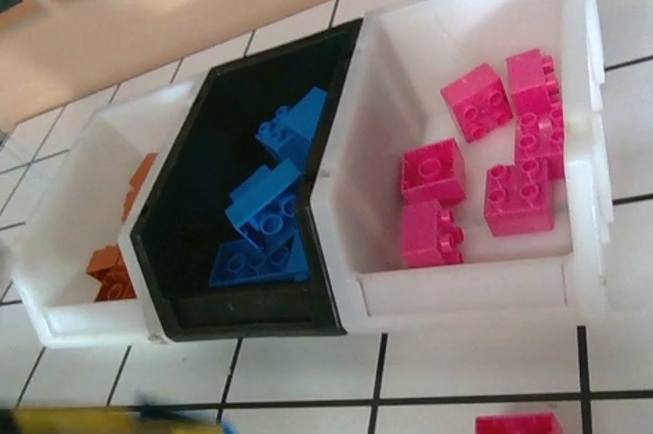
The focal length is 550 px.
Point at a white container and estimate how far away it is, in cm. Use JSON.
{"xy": [417, 47], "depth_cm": 31.7}
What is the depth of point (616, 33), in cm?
33.3
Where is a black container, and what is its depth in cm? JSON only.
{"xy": [183, 224], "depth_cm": 32.4}
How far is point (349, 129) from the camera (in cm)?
26.6
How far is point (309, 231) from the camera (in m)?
0.254
